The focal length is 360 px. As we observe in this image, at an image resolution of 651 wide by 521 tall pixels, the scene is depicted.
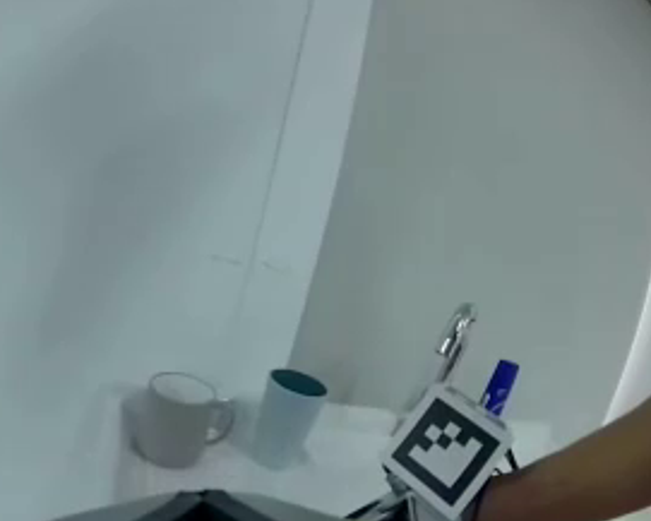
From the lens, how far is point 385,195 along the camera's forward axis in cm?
74.5

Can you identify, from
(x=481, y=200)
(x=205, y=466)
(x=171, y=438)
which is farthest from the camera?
(x=481, y=200)

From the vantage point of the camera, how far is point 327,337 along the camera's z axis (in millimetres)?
722

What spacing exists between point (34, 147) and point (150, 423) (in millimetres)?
395

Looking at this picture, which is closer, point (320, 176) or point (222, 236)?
point (222, 236)

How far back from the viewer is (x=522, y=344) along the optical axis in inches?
37.93

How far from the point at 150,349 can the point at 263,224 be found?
239 mm

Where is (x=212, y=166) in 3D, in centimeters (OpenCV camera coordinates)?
(-14.5, -13.0, 47.2)

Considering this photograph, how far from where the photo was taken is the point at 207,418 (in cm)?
38.0

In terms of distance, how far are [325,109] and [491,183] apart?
496 mm

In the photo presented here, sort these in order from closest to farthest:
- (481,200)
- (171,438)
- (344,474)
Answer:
(171,438), (344,474), (481,200)

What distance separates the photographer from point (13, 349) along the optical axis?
1.215 ft

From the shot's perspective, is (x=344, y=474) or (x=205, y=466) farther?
(x=344, y=474)

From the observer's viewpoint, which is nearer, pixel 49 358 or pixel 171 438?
pixel 171 438

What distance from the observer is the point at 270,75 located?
49.4 cm

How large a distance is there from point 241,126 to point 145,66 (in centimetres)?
15.4

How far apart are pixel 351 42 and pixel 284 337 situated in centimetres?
45.4

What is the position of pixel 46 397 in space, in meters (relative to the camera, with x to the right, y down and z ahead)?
(-0.394, 0.196, 0.393)

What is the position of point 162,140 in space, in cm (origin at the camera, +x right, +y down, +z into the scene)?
(-20.5, -16.7, 44.3)

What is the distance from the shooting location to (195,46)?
45.1 cm

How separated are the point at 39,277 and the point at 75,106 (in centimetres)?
24.1

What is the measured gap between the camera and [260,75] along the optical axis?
48.9cm

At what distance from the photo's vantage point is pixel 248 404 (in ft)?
1.645
